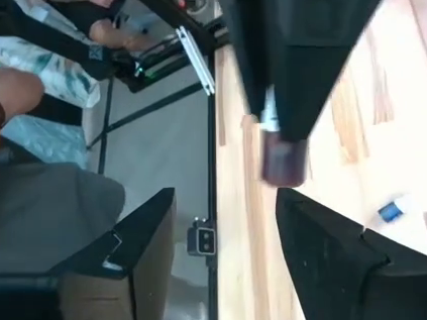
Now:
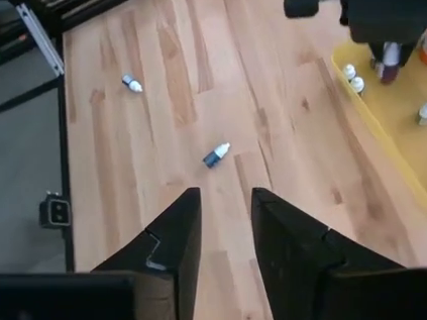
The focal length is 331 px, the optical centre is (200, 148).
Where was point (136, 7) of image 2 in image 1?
hidden
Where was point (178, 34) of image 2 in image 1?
hidden
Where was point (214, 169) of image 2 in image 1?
[393, 224]
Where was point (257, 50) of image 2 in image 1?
out of view
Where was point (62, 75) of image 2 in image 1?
[212, 94]
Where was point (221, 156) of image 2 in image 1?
[404, 211]
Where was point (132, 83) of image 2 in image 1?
hidden
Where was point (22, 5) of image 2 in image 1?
[181, 27]
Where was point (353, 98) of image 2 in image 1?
out of view
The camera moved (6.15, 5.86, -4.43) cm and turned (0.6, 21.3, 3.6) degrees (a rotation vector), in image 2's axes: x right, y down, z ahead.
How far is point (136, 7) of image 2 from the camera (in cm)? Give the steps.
Same point in image 1: hidden, so can't triangulate
Estimated depth ~ 69.4 cm
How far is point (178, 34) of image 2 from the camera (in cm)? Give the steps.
Same point in image 1: hidden, so can't triangulate
Estimated depth ~ 63.1 cm
